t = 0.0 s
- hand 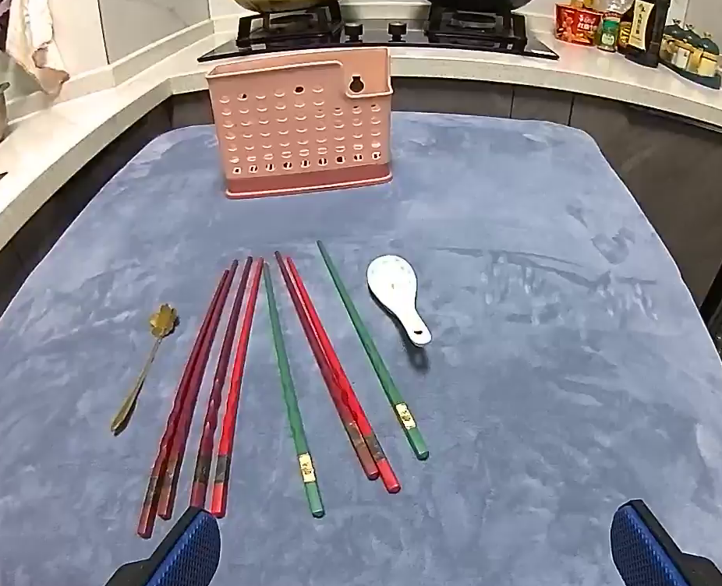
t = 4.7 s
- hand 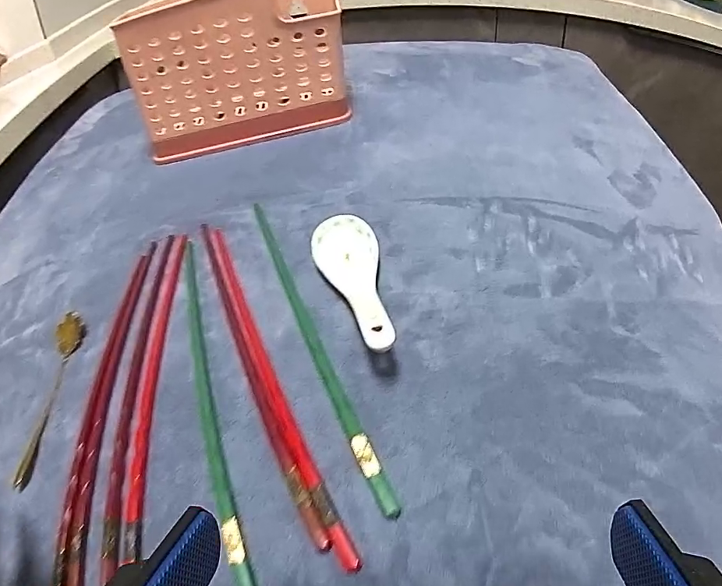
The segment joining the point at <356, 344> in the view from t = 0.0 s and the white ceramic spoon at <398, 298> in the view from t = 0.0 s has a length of 49 millimetres.
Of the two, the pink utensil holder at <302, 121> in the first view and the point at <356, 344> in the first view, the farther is the pink utensil holder at <302, 121> in the first view.
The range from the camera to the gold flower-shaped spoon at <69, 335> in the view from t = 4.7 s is 273 millimetres.
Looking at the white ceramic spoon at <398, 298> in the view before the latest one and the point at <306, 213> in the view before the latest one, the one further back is the point at <306, 213> in the view before the latest one.
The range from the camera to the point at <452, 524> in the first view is 240 millimetres.
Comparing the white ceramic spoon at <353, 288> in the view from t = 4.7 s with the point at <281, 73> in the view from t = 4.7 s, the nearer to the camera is the white ceramic spoon at <353, 288> in the view from t = 4.7 s.
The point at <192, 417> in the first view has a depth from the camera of 309 millimetres.
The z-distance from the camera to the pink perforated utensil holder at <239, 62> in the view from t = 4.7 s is 357 millimetres.
